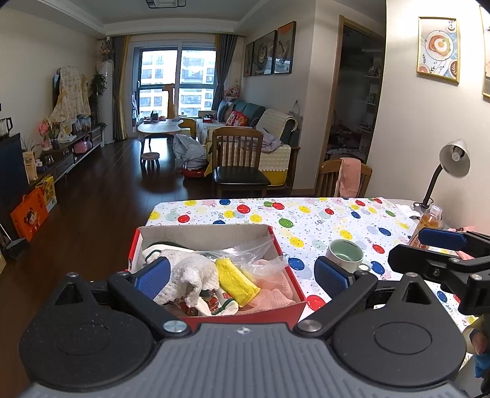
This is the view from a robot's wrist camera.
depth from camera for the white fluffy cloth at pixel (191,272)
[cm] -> I'd estimate 25.9 centimetres.
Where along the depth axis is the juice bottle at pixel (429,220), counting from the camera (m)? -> Somewhere near 0.480 metres.
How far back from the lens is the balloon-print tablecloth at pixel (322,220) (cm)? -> It's 71.7 centimetres away.
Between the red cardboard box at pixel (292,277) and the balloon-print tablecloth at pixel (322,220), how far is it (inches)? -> Around 16.2 inches, point to point.
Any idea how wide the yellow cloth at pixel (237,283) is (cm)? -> I'd say 4.2 centimetres.
